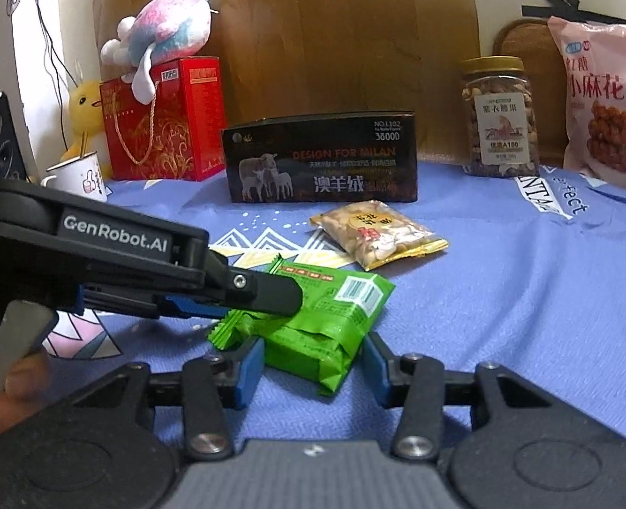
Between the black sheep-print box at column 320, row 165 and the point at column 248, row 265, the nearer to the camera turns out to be the point at column 248, row 265.
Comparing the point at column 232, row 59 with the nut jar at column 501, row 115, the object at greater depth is the point at column 232, row 59.
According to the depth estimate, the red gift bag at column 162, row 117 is 471 mm from the camera.
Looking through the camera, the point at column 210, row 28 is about 497 mm away.
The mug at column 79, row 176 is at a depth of 415 mm.
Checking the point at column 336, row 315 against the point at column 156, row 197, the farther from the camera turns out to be the point at column 156, row 197.
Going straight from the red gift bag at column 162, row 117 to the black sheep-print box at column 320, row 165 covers 302 mm.
